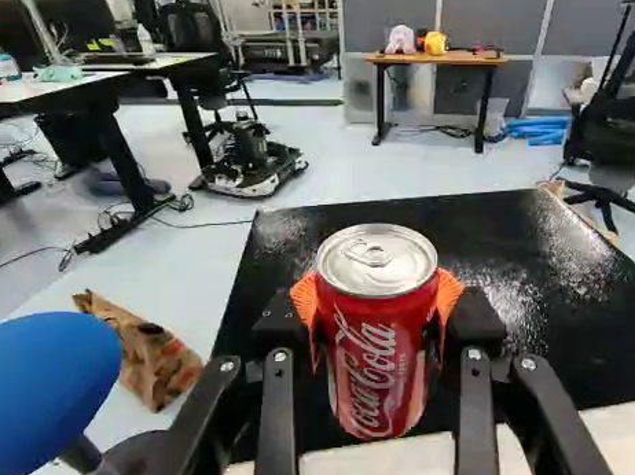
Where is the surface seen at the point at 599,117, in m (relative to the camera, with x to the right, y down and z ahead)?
(1.365, -0.583, 1.349)

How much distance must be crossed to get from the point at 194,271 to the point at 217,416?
164.1cm

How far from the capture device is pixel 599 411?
0.219 metres

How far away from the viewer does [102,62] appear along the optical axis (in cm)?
186.8

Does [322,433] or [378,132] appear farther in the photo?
[378,132]

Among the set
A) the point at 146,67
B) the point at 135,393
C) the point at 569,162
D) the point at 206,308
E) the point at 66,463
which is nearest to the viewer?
the point at 66,463

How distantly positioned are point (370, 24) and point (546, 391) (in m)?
3.163

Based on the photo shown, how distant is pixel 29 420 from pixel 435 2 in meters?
3.093

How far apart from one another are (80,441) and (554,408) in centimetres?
85.6

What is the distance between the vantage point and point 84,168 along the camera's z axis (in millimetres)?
2988

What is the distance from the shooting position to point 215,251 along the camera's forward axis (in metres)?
1.773

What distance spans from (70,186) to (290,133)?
171.0 centimetres

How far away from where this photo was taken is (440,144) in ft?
8.736

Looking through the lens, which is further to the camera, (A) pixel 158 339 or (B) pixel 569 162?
(B) pixel 569 162

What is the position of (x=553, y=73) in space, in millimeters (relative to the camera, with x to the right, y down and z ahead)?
(2014, -1413, 2444)

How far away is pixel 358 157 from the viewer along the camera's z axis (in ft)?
8.514

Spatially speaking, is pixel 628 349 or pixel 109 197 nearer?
pixel 628 349

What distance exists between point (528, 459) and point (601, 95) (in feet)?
6.253

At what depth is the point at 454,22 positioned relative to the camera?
2.410m

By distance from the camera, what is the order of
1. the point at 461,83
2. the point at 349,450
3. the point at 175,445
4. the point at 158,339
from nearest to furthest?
1. the point at 175,445
2. the point at 349,450
3. the point at 158,339
4. the point at 461,83

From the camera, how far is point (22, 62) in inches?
68.49

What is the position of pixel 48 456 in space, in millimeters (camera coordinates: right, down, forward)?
(-358, 295, 509)

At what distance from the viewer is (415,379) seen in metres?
0.167
